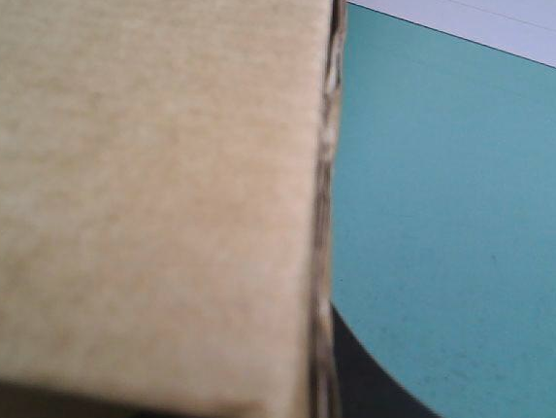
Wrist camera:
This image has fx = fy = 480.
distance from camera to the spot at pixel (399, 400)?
roughly 0.073m
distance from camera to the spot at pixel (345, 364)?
roughly 0.083m
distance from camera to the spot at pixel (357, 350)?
roughly 0.089m
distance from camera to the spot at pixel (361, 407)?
roughly 0.070m
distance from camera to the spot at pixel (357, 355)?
roughly 0.087m
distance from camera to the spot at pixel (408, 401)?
roughly 0.074m
